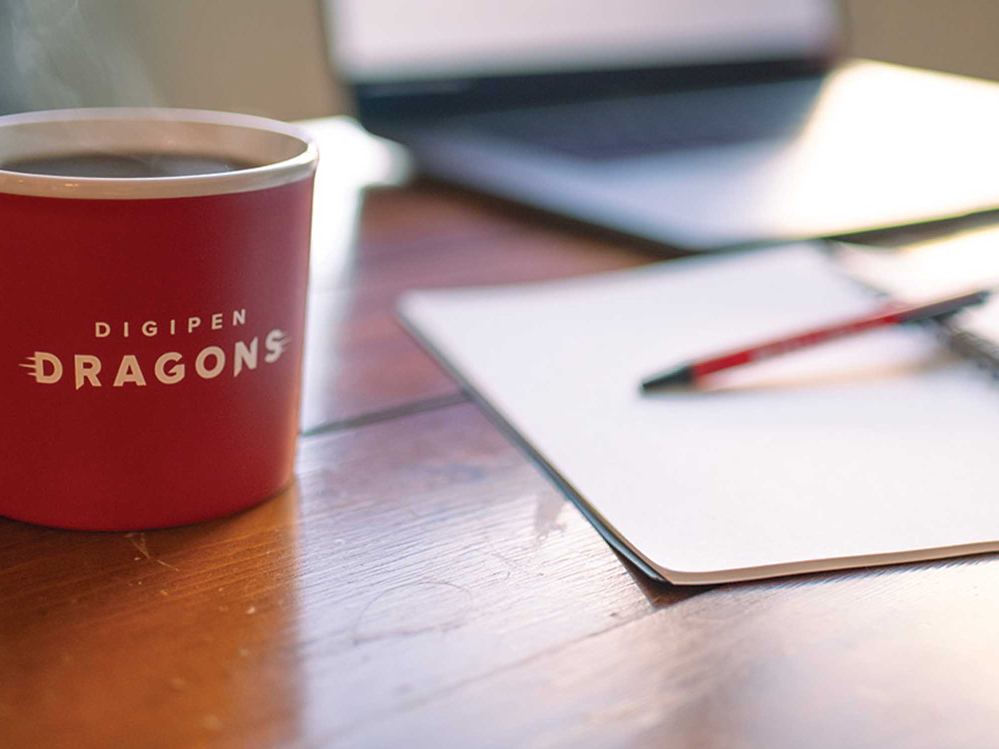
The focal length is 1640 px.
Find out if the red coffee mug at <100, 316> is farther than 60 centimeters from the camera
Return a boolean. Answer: False
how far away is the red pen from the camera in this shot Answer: 46.5 centimeters.
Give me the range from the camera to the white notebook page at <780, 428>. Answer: 42.6 centimeters.
